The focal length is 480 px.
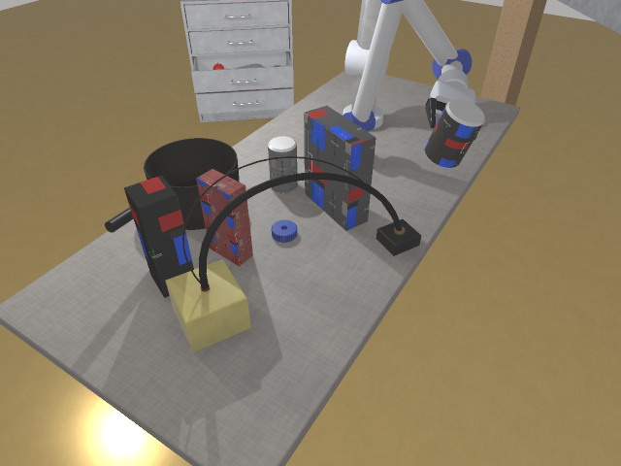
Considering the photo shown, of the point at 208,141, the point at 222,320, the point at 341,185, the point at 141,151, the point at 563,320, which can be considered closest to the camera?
the point at 222,320

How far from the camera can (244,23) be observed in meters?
2.52

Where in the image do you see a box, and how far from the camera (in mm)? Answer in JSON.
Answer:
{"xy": [235, 225], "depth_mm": 896}

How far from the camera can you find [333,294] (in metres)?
0.90

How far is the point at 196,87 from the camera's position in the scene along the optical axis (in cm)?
250.2

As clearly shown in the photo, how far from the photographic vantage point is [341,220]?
1045 mm

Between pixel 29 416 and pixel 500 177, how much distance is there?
220.8cm

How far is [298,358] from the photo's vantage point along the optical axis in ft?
2.61

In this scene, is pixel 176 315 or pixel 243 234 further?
pixel 243 234

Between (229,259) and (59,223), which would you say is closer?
(229,259)

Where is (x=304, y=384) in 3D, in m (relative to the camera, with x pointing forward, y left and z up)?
(0.760, 0.010, -0.240)

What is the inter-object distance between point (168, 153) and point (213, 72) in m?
1.50

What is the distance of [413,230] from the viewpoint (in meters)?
1.00

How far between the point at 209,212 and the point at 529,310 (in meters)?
1.34

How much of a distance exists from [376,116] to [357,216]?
460 millimetres

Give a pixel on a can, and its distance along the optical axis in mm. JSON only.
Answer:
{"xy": [454, 133], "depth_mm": 855}

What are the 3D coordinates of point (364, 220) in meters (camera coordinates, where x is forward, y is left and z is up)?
(1.059, -0.119, 0.027)

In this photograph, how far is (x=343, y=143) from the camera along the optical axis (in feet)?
3.04

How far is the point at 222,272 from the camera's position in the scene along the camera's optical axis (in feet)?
2.75
